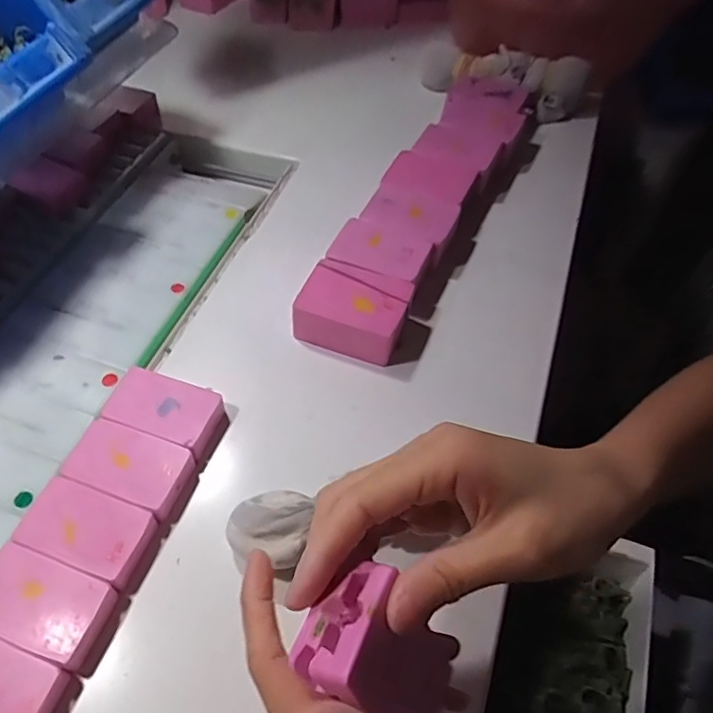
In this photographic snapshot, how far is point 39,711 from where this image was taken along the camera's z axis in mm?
228

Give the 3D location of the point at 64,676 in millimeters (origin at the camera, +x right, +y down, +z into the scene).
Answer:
(-142, 157, 240)

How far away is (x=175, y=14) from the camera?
72.7cm

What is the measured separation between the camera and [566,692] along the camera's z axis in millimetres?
316

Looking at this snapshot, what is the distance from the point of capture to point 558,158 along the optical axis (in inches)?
22.06

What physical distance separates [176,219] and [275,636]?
374mm

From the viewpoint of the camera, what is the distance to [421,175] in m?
0.473

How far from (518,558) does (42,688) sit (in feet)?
0.743

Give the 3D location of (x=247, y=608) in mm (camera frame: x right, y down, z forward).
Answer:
(-42, 96, 199)

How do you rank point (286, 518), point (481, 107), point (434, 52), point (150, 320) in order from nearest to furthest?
point (286, 518), point (150, 320), point (481, 107), point (434, 52)

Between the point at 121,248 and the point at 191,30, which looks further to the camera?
the point at 191,30

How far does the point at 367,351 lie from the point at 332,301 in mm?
42

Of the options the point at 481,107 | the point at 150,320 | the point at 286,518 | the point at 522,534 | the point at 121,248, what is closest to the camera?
the point at 522,534

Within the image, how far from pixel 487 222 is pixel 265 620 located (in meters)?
0.385

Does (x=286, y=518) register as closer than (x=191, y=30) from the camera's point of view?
Yes

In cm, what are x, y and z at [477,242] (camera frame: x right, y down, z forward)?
(9.4, -8.9, 47.7)

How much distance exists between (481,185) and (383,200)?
0.084 metres

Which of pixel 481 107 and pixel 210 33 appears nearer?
pixel 481 107

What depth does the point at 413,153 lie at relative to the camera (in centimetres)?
49.7

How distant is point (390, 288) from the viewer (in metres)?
0.394

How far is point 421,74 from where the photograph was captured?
0.610 m

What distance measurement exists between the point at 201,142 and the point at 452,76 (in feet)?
0.851

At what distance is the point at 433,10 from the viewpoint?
691 mm
